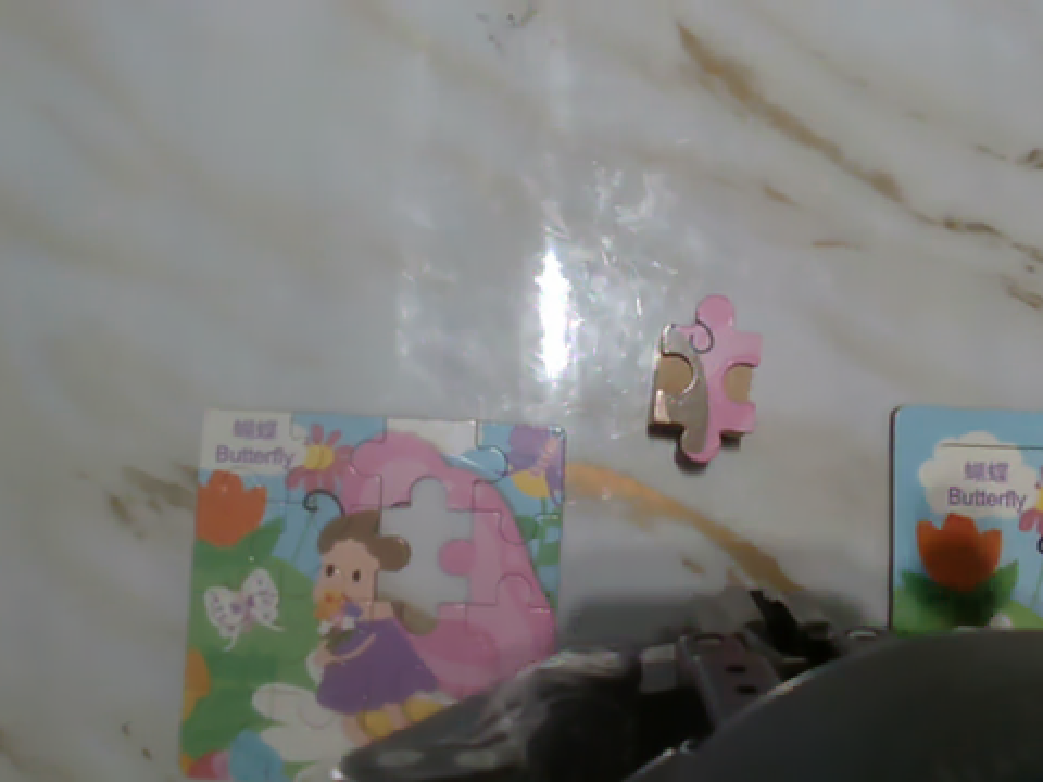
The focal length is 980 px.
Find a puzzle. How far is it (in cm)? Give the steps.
Location: (377, 555)
Edges: (192, 593), (552, 610)
Size in pixels = √((552 − 192)² + (610 − 593)²) = 360 px
Physical size ≈ 11.8 cm
Distance = focal length × physical size ÷ size in pixels = 980 × 11.8 ÷ 360 = 32.1 cm
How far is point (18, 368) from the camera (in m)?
0.33
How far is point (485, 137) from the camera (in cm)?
33.1
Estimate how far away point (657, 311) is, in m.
0.33
